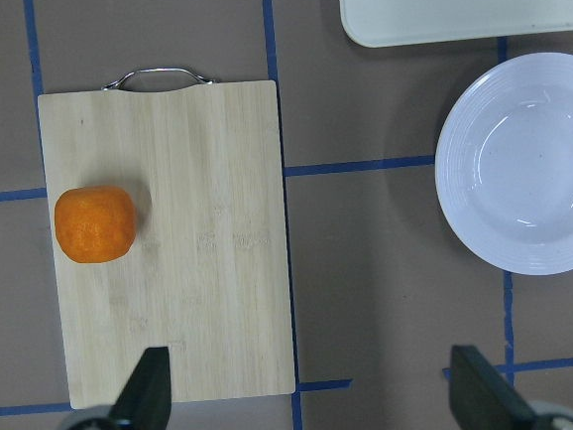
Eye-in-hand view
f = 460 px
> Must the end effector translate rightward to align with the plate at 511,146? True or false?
True.
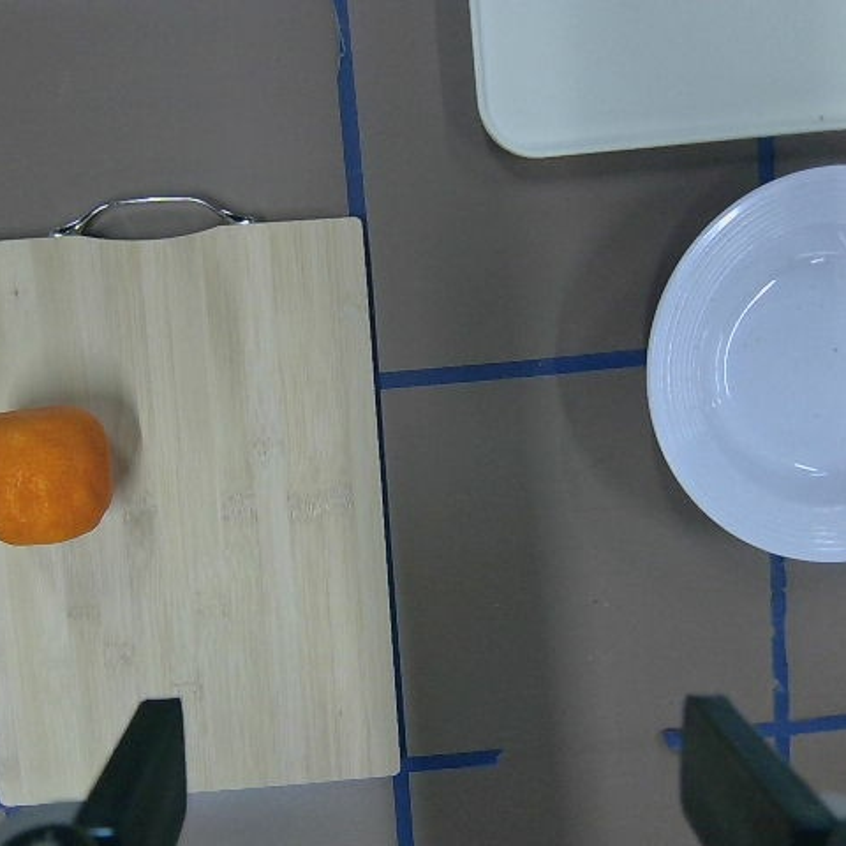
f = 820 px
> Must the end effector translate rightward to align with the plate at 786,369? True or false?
True.
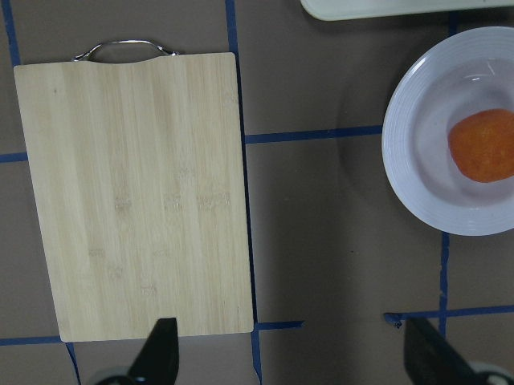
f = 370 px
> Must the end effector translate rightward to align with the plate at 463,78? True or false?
True.
